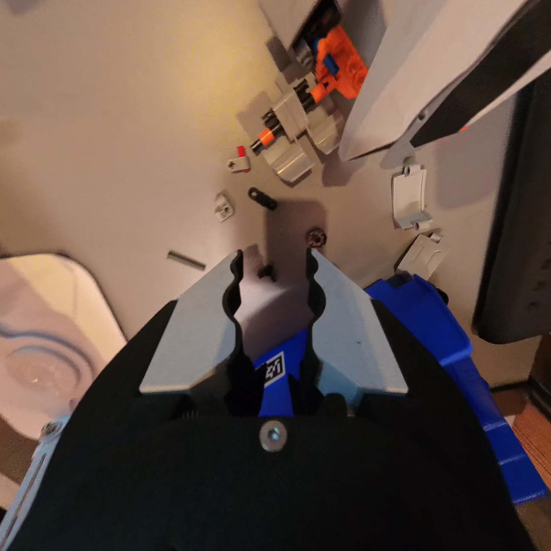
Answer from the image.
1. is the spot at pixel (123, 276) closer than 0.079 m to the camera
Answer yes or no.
no
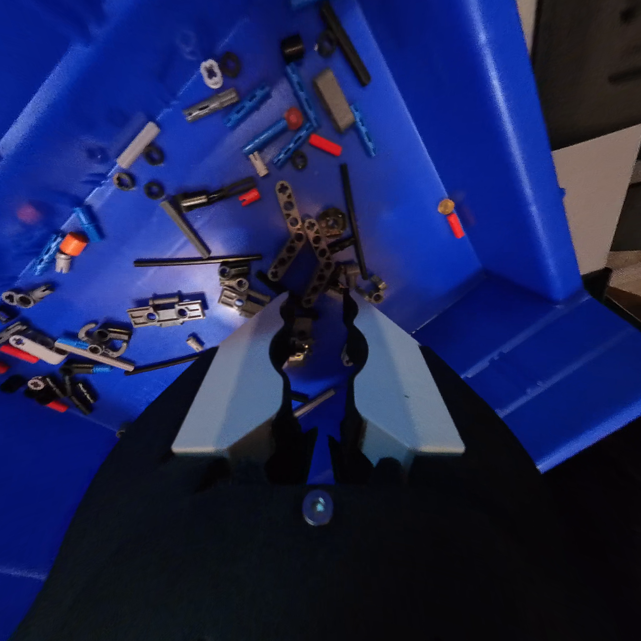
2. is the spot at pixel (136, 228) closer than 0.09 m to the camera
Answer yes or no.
no
